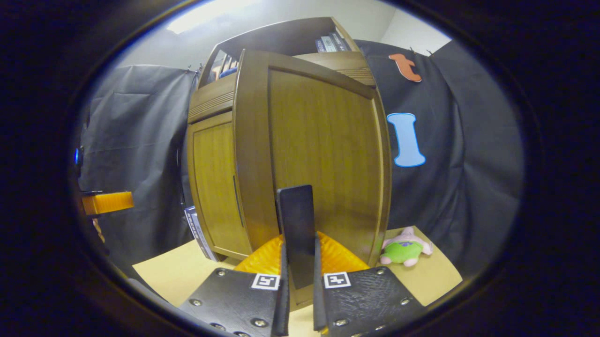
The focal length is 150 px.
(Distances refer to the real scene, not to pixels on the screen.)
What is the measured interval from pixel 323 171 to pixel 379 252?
0.335m

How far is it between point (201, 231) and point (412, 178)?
945 millimetres

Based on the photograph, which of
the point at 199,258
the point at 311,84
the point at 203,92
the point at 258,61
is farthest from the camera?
the point at 199,258

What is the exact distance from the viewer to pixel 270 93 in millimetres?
139

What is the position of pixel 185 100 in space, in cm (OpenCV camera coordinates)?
(-73.7, -51.6, 64.6)

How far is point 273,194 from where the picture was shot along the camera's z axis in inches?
5.58

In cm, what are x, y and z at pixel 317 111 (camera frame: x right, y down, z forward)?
(2.1, -8.4, 17.0)

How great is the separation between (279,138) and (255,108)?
4.2 centimetres

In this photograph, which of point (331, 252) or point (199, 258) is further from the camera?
point (199, 258)

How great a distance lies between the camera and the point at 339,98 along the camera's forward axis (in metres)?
0.190

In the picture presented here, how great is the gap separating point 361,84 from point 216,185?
0.450m

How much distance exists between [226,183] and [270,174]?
0.283 metres

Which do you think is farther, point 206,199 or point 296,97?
point 206,199

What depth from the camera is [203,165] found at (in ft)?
1.239

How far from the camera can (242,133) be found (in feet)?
0.396

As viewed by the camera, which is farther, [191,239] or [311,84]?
[191,239]

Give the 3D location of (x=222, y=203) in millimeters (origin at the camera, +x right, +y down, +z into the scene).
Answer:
(-218, 101, 374)

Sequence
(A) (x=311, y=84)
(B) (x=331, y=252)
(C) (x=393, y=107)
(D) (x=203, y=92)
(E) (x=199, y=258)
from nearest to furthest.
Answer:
(B) (x=331, y=252), (A) (x=311, y=84), (D) (x=203, y=92), (E) (x=199, y=258), (C) (x=393, y=107)

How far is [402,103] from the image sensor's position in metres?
0.577

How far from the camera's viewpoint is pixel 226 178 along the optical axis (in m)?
0.363

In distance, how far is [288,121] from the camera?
0.152 meters

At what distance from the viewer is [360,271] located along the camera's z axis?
6.3 cm

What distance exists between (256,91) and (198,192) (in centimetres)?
42.4
